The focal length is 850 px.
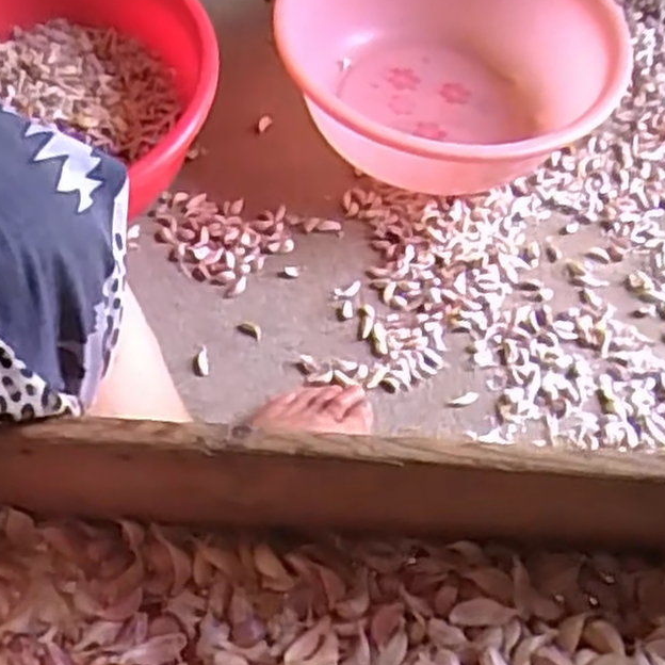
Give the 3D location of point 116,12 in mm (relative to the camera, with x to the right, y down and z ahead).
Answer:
(-249, -369, 965)

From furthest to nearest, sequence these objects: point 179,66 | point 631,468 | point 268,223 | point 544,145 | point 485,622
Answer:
1. point 179,66
2. point 268,223
3. point 544,145
4. point 485,622
5. point 631,468

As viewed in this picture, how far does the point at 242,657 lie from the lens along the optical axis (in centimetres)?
36.2

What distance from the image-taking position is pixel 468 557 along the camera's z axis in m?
0.38

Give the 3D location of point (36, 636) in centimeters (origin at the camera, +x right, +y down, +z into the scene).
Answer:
(-12.7, 13.0, 36.5)

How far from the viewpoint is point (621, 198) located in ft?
3.09

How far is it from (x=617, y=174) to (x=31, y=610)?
79.8 cm

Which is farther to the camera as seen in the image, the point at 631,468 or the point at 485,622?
the point at 485,622

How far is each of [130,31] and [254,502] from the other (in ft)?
2.51

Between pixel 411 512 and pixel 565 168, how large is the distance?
677 millimetres

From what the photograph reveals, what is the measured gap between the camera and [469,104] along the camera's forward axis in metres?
0.98

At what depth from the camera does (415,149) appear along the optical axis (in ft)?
2.60

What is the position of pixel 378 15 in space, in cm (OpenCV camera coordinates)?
(5.4, -37.1, 99.0)

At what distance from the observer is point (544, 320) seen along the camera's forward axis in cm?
85.6

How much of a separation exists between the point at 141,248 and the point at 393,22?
40.8 cm

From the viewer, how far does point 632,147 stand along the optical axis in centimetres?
97.2

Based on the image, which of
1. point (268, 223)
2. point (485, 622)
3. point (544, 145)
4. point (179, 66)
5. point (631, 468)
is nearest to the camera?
point (631, 468)

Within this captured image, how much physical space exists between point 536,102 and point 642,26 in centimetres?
20.1

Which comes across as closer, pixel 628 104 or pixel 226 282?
pixel 226 282

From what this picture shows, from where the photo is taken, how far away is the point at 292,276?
2.843 feet

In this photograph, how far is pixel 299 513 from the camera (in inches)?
14.66

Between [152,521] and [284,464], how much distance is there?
0.313ft

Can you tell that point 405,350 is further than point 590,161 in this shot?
No
